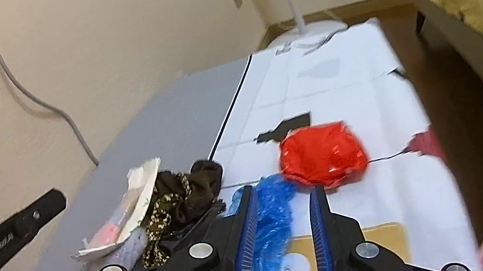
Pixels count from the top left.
<question>Is the width of the red bag seen at (324, 159) smaller than 36 mm?</question>
<answer>no</answer>
<question>In the camera's frame, what displacement brings the blue plastic bag seen at (273, 227) to where the red bag seen at (324, 159) is? Give left/right, up/down and forward/back.</question>
<answer>41 mm to the right / 47 mm up / 29 mm forward</answer>
<question>Which way across the photo must the red bag seen at (324, 159) be dragged so that it reaches the crumpled black wrapper seen at (181, 207)? Answer right or left.</question>
<answer>left</answer>
<question>The red bag seen at (324, 159) is the goal: which vertical direction on screen gets the crumpled black wrapper seen at (181, 207) there?</question>
<answer>up</answer>
